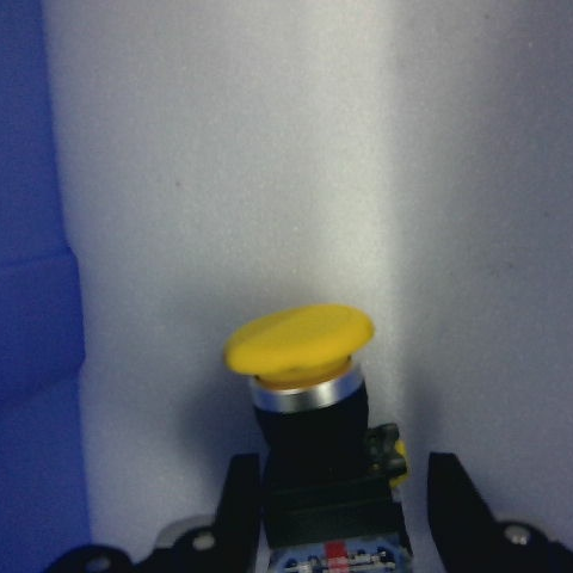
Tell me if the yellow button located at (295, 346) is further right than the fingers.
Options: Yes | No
No
